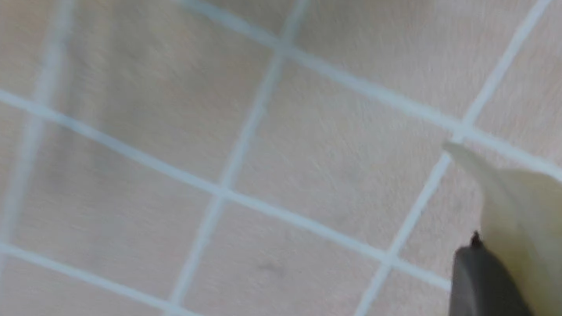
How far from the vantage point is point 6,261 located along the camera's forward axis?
211 mm

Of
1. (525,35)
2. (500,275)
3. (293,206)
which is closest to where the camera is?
(500,275)

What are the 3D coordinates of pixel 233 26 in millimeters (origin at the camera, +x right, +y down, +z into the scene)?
(-12, -33, 178)

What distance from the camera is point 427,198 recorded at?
0.20 metres

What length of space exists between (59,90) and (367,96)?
8.2cm

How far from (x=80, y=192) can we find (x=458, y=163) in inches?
4.16

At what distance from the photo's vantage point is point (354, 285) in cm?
21.0

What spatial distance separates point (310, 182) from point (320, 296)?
0.04 metres

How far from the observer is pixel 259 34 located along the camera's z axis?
0.588 ft

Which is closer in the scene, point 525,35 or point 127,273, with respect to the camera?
point 525,35

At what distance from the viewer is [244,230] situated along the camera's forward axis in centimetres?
20.4

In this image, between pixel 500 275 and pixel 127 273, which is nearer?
pixel 500 275

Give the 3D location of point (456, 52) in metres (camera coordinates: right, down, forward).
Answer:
(0.044, -0.027, 0.180)

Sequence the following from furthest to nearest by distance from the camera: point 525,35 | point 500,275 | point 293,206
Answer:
point 293,206 → point 525,35 → point 500,275

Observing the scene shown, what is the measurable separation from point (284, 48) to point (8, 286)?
112 millimetres

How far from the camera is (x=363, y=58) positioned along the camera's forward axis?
181 millimetres

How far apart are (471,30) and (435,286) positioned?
76 millimetres

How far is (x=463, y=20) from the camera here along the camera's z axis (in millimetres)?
176

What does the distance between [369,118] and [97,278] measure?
9.4cm

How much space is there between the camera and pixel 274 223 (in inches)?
7.99

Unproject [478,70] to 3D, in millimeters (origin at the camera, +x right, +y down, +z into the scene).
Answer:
(50, -22, 182)

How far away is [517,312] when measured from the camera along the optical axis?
10.0 centimetres
